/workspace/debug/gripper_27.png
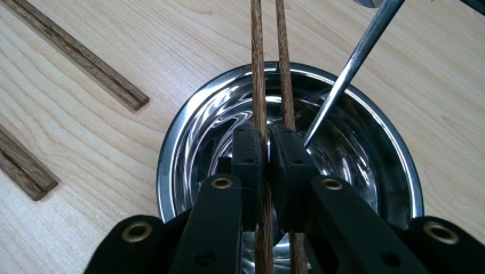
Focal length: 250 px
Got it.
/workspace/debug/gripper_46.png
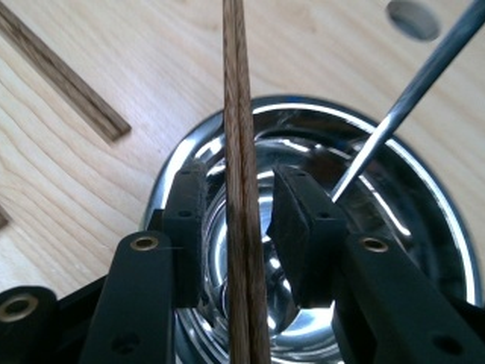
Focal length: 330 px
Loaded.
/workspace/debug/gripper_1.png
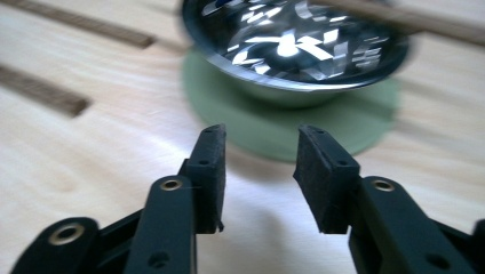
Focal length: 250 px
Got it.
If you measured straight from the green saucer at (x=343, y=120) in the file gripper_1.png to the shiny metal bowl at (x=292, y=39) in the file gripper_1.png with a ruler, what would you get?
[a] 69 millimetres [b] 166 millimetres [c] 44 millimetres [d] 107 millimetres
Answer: [a] 69 millimetres
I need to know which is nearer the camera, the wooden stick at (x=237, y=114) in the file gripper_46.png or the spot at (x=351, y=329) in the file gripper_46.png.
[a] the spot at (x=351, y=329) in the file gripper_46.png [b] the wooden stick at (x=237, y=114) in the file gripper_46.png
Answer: [a] the spot at (x=351, y=329) in the file gripper_46.png
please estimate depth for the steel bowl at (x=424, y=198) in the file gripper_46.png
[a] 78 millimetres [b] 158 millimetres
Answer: [b] 158 millimetres
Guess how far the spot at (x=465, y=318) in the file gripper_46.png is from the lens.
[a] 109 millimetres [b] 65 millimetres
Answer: [b] 65 millimetres
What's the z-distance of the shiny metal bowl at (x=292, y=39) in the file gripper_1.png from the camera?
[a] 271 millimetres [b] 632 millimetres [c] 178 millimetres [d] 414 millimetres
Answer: [c] 178 millimetres
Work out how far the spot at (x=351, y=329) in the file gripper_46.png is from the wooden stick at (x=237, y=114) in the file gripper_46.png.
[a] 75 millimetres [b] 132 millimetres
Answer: [a] 75 millimetres
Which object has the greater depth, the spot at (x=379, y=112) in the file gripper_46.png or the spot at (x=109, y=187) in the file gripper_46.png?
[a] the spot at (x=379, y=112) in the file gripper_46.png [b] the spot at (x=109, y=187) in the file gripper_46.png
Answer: [a] the spot at (x=379, y=112) in the file gripper_46.png
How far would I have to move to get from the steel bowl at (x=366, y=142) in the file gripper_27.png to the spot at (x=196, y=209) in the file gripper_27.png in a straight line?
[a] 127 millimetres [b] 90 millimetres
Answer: [a] 127 millimetres
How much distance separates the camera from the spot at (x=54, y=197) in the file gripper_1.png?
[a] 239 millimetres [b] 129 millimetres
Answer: [b] 129 millimetres
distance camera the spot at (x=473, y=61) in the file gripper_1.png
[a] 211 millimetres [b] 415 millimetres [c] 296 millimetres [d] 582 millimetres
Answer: [a] 211 millimetres
